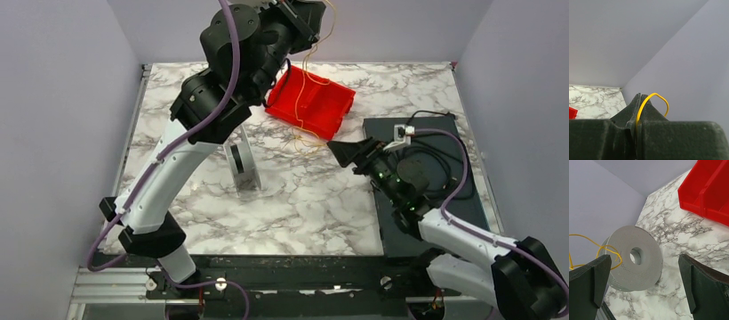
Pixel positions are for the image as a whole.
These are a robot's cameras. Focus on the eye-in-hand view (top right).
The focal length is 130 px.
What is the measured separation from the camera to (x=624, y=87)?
3.484 feet

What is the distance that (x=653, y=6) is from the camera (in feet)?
1.97

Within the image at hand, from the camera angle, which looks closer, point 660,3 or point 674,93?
point 660,3

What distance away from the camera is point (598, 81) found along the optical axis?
866 millimetres

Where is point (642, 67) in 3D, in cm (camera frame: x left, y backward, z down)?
(4.5, -95.2, -9.1)

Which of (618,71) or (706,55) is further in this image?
(618,71)

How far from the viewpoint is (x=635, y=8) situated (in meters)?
0.57

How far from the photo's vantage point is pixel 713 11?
68.8cm

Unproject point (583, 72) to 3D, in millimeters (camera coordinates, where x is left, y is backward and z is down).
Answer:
(370, -742, -41)

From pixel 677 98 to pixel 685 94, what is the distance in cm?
5.3

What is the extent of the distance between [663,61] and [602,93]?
0.46m

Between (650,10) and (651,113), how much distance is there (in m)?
0.62

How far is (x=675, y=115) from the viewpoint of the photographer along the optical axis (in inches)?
30.16

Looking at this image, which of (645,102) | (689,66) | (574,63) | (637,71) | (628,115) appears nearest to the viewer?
(628,115)

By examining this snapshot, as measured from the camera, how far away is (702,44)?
2.325 ft

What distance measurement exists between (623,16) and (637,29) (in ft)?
0.36

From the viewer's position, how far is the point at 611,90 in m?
0.96
